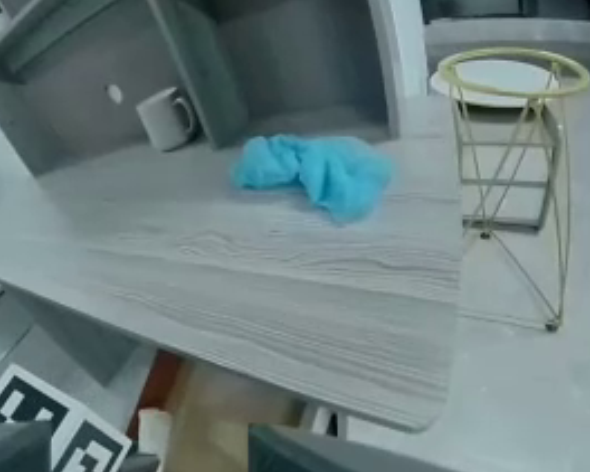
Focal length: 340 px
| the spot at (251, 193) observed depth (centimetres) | 39.3 |
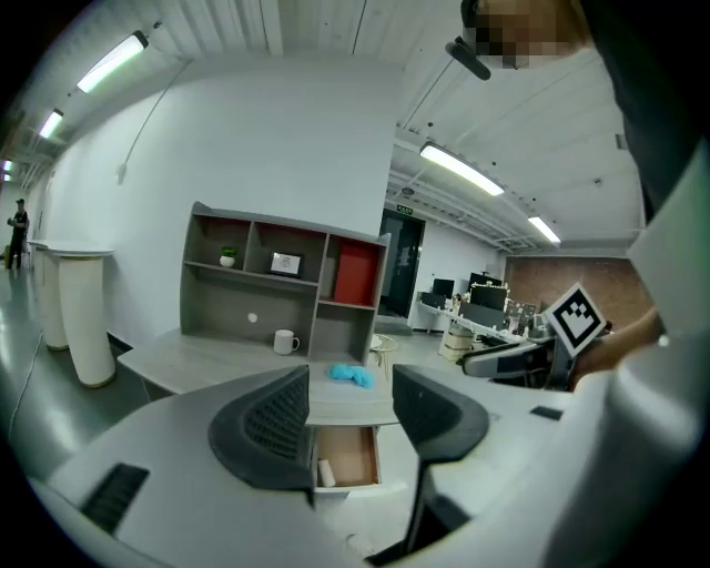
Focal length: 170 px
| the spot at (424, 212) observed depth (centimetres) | 325.7 |
